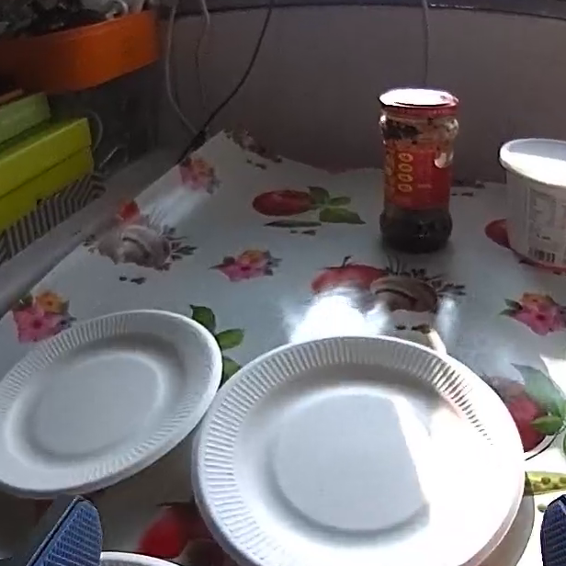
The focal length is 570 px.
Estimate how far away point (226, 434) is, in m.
0.307
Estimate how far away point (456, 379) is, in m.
0.333
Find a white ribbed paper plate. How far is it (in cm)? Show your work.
Pixel: (356, 469)
Opposite edges: (193, 469), (522, 469)
Size in pixels = 522 - 193 = 329 px
Actual size ≈ 17.3 cm
Distance = focal length · actual size / size in pixels = 570 · 17.3 / 329 = 30.0 cm
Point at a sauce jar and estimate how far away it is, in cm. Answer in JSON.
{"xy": [417, 120], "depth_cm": 42.1}
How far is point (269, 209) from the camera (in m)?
0.578
